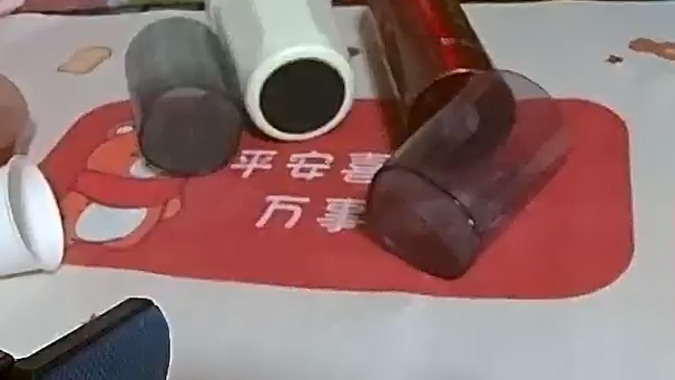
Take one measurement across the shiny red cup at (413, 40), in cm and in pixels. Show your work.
True size: about 5.9 cm
Opposite edges: (381, 59), (463, 13)
Size in the image = sqrt((463 - 381)^2 + (59 - 13)^2) = 94 px
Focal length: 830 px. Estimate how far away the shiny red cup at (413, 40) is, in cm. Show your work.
Depth = focal length * true size / size in the image = 830 * 5.9 / 94 = 52.1 cm
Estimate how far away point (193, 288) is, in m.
0.399
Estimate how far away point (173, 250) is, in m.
0.427
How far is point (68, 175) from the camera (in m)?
0.495
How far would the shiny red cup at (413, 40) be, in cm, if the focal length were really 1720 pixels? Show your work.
Depth = focal length * true size / size in the image = 1720 * 5.9 / 94 = 108.0 cm
